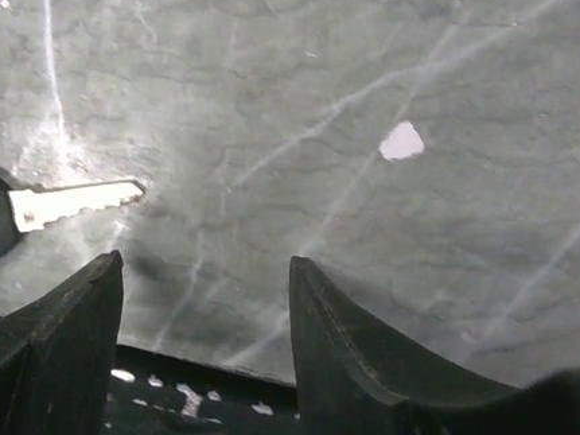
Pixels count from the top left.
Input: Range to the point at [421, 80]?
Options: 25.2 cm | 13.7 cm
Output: 13.7 cm
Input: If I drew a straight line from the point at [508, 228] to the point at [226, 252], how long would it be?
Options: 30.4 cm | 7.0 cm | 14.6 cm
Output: 7.0 cm
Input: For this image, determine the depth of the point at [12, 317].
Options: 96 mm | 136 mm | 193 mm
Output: 96 mm
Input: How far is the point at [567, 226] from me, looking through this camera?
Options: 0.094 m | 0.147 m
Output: 0.147 m
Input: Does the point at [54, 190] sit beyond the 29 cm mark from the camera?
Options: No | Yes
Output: No
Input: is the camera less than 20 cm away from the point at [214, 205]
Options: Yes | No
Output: Yes
